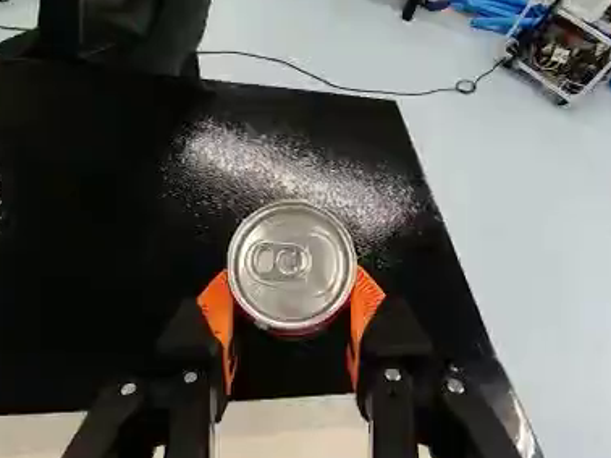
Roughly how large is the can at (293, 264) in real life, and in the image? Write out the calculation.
Real span ≈ 6.0 cm
Endpoints: (246, 312), (337, 220)
Span in the image = √((337 - 246)² + (312 - 220)²) = 129 px
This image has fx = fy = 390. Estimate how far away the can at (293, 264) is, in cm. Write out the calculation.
Depth = focal length × real span / span in the image = 390 × 6.0 / 129 = 18.1 cm
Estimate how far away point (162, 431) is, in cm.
11.7
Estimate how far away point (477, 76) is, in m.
2.243
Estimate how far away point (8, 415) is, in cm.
23.0
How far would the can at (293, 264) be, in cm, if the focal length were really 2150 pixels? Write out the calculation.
Depth = focal length × real span / span in the image = 2150 × 6.0 / 129 = 100.0 cm
